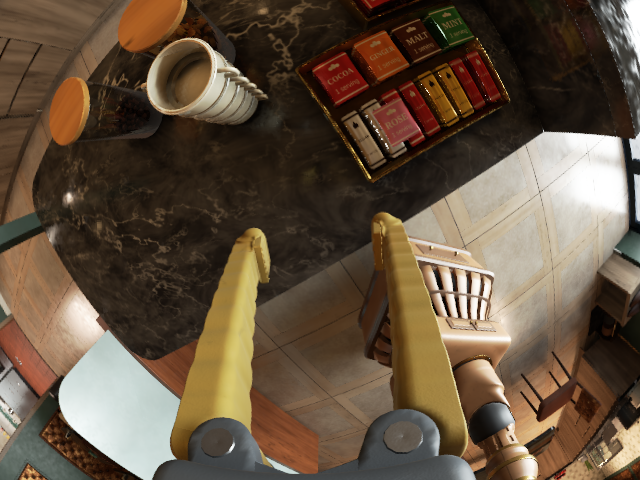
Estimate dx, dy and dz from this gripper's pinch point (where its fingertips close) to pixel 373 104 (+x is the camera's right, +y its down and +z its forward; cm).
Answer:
(9.0, -23.0, 16.0)

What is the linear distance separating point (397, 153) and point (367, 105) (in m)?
0.097

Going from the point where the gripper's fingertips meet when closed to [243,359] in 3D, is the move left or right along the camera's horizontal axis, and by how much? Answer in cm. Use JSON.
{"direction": "left", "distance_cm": 3.1}

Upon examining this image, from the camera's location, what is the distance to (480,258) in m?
1.352

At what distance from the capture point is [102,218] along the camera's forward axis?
0.514 meters

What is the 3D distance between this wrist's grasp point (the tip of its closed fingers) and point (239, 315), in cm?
12.8

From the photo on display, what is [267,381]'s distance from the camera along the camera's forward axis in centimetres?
170.1

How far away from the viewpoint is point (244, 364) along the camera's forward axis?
9.8cm

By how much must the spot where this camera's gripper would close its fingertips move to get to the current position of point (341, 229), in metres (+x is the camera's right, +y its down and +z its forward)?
(0.043, -0.023, 0.285)

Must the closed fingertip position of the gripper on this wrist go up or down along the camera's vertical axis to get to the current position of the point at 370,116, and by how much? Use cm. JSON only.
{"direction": "up", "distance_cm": 21.0}

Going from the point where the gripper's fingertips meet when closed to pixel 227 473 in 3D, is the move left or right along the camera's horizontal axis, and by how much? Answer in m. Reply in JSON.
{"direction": "left", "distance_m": 0.018}

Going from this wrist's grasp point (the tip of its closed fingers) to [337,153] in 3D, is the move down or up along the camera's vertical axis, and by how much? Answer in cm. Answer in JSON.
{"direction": "up", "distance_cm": 16.4}

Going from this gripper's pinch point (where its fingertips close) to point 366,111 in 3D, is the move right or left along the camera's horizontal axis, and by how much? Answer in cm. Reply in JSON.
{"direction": "right", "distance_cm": 7.9}

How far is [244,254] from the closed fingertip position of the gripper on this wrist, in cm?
7.2

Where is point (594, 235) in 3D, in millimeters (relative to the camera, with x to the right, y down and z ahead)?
(2229, -37, 1284)

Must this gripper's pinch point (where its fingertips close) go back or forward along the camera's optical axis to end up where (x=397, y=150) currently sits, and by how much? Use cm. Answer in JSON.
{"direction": "forward", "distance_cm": 18.6}

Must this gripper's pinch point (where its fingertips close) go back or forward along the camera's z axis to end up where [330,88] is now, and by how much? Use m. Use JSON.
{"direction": "forward", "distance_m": 0.143}

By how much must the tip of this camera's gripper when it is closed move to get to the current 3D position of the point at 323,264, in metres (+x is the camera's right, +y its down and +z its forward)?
(0.008, 0.049, 0.312)
